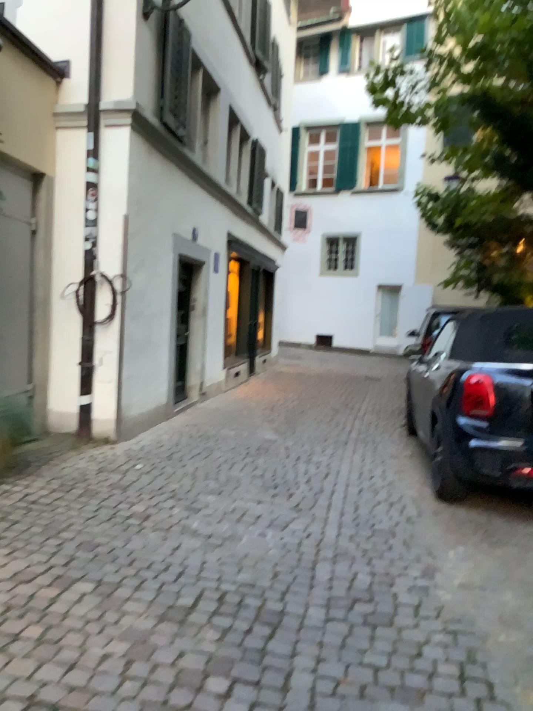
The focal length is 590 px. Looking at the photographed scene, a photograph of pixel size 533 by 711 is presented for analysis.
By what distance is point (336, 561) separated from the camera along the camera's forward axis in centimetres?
314

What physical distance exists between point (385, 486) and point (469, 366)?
117cm

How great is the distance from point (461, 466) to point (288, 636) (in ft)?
6.42

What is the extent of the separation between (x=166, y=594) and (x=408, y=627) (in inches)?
41.8

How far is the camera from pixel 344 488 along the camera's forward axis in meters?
4.46

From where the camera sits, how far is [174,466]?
466 cm

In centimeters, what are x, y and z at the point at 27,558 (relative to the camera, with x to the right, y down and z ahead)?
(-116, 103, 289)

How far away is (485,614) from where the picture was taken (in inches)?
103

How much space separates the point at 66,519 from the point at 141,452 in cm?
158

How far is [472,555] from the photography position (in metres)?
3.27

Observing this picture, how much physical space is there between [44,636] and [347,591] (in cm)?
135

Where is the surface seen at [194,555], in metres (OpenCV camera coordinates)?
(-0.37, 1.08, 3.07)

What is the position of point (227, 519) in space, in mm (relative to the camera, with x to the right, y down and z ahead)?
(-233, 1059, 3637)

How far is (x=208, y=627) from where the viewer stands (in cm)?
240

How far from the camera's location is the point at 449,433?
3957 mm

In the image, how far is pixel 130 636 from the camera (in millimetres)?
2293

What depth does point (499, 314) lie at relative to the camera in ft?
14.0
